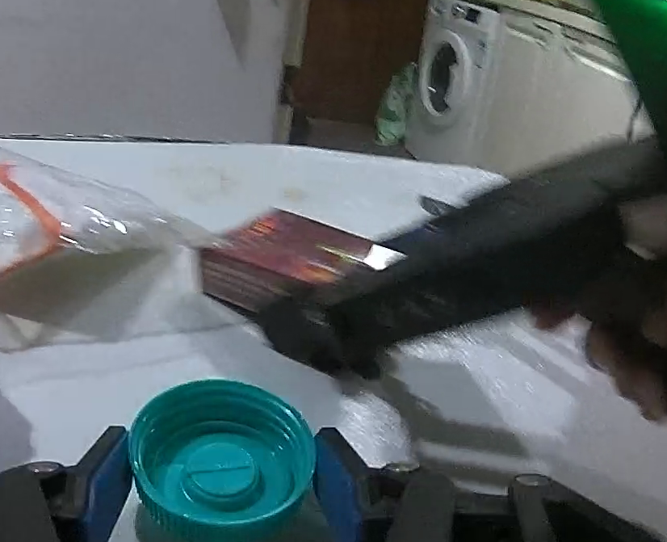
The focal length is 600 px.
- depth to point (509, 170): 2.248 metres
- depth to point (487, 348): 0.268 metres
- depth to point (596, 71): 1.708 metres
